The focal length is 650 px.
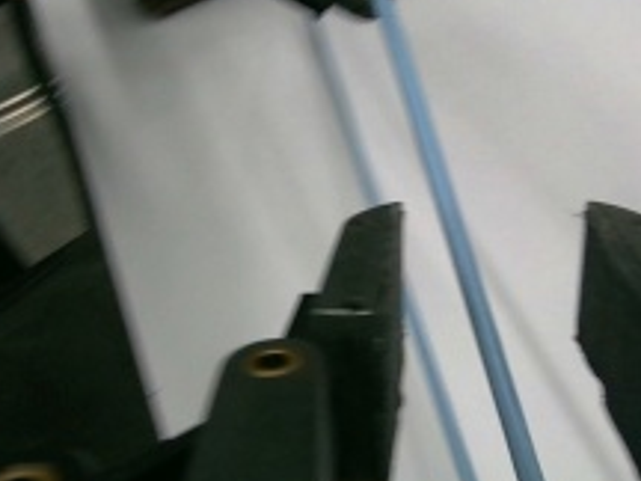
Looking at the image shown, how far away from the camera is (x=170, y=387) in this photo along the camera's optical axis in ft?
0.908

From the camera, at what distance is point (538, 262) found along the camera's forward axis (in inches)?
10.02

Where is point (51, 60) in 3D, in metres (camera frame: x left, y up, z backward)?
(0.158, 0.109, -0.418)

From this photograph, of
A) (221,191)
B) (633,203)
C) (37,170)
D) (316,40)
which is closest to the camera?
(633,203)

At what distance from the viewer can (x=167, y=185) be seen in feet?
1.096

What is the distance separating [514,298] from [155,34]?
0.269 meters

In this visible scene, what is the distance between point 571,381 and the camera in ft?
0.746

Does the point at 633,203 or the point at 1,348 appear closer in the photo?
the point at 633,203

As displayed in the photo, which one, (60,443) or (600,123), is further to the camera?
(60,443)

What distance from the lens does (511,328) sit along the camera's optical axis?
24.5 cm

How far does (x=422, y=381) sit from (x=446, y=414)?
16mm

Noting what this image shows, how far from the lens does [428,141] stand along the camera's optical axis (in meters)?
0.296

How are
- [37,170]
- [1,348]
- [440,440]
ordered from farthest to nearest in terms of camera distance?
[37,170]
[1,348]
[440,440]

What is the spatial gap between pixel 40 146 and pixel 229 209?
3.950 ft

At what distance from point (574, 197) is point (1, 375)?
0.334 m

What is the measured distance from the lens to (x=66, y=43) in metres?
0.416

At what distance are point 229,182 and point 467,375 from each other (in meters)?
0.151

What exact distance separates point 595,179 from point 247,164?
0.165 metres

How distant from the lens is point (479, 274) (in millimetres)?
259

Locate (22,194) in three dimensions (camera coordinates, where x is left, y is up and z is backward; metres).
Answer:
(0.556, 0.090, -1.345)

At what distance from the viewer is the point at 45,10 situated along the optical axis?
1.442ft

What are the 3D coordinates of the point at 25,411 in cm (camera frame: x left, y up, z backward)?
(15.8, -9.3, -39.1)

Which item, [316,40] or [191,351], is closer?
[191,351]
